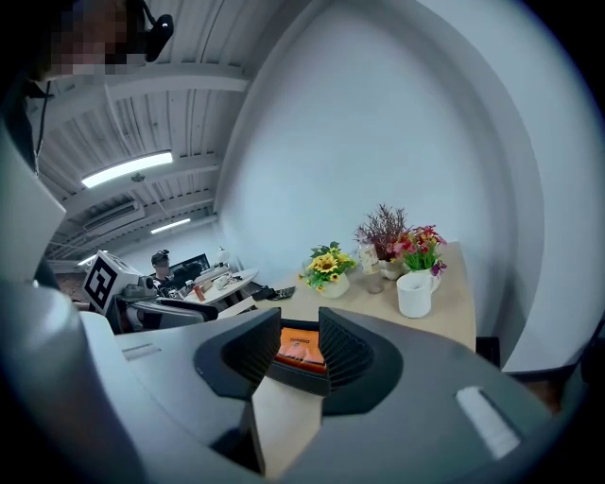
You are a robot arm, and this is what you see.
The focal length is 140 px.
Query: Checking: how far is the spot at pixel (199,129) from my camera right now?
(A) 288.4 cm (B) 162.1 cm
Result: B
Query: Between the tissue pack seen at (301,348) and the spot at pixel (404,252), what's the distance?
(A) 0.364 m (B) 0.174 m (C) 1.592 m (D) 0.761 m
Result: A
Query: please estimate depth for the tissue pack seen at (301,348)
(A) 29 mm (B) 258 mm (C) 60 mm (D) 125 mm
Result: B
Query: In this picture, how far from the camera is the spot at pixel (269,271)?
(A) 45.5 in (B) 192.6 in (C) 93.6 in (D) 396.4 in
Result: C
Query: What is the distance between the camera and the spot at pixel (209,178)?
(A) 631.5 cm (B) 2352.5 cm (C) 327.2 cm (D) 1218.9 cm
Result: C
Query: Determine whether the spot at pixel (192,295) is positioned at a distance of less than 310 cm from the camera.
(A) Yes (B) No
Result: A
